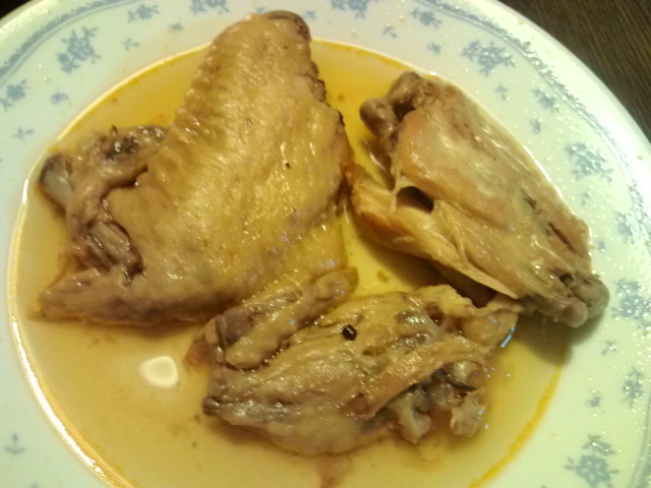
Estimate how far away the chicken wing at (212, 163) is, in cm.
19.5
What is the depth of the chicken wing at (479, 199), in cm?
19.5
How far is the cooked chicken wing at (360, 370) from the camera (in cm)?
17.3
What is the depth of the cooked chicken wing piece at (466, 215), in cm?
19.5
